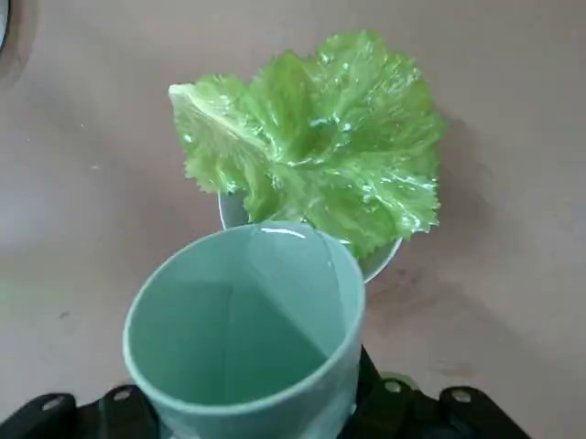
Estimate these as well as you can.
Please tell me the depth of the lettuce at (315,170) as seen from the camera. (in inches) 7.5 inches.
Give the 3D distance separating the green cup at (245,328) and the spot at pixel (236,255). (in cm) 3.5 centimetres.
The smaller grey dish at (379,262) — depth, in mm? 187 millimetres.
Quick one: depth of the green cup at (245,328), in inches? 6.0 inches.
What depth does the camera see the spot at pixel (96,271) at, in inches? 14.1 inches.
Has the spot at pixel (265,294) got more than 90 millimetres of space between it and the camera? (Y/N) Y.
